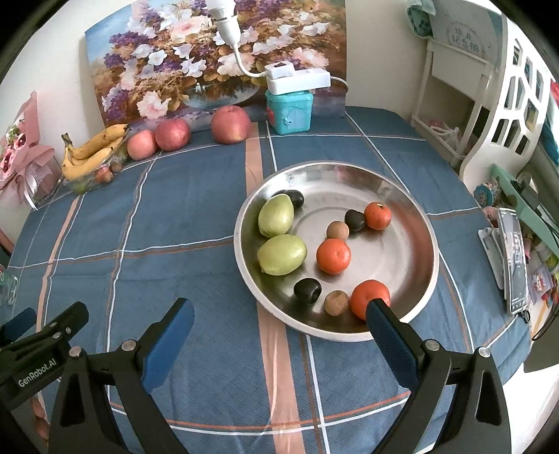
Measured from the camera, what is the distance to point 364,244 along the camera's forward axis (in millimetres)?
245

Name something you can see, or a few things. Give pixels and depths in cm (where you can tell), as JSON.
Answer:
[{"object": "phone", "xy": [515, 258]}, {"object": "steel plate", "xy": [412, 279], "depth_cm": 20.4}]

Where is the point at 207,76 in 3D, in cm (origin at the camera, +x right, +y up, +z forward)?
(-14.9, 34.2, 33.3)

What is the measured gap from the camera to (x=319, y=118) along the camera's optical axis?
428mm

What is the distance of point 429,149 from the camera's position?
0.38 m

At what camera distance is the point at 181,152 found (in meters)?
0.37

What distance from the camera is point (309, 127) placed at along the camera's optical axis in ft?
1.28

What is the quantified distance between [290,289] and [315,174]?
6.40 inches

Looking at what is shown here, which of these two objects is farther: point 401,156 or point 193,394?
point 401,156

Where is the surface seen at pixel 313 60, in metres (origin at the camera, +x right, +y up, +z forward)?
(0.075, 0.380, 0.332)

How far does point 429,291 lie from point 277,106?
370 millimetres

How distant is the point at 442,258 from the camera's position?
0.740 ft

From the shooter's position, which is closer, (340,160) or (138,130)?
(340,160)

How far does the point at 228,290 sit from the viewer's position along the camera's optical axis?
0.721 ft

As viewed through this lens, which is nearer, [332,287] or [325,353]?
[325,353]

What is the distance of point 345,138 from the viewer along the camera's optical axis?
37.6 cm

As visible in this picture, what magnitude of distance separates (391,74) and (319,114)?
0.878 feet

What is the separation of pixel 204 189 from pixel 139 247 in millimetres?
128
